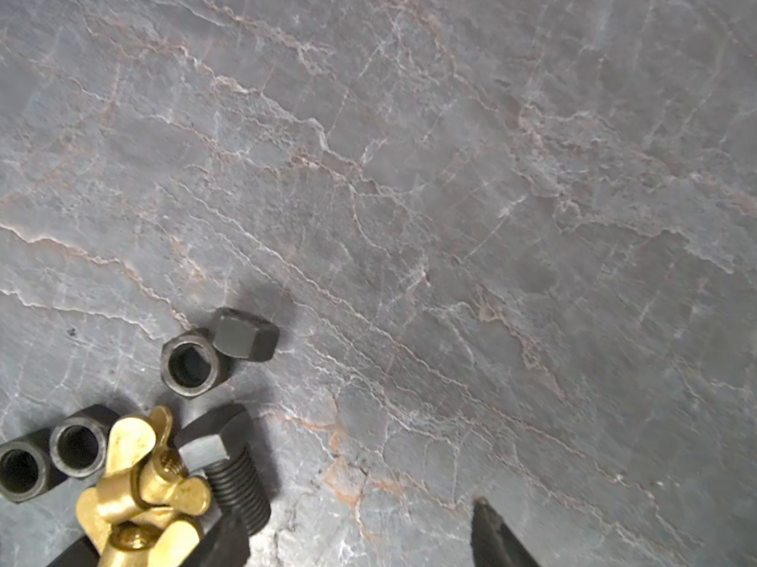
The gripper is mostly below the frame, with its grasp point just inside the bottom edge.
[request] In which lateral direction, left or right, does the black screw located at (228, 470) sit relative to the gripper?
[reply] left
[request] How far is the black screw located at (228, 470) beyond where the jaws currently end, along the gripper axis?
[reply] 2.9 centimeters
